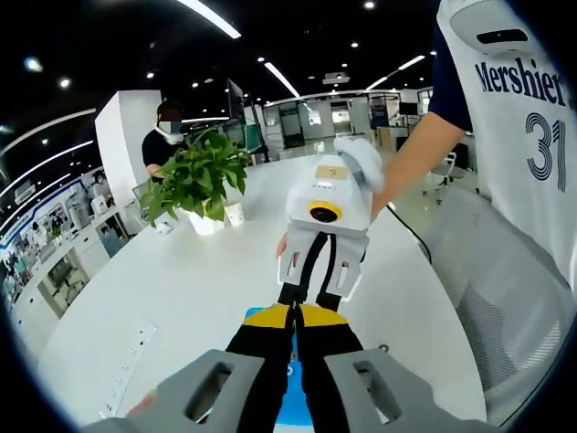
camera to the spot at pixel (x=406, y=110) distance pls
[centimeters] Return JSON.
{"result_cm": 365.6}
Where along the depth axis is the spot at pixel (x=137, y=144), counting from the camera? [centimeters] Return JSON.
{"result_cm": 215.4}
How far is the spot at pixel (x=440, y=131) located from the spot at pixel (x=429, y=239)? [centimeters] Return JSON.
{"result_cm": 24.8}
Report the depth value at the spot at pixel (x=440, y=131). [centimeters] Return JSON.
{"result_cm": 21.1}
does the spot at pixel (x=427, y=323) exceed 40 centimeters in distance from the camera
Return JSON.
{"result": false}
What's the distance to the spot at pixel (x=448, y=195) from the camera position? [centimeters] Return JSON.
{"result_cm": 30.8}
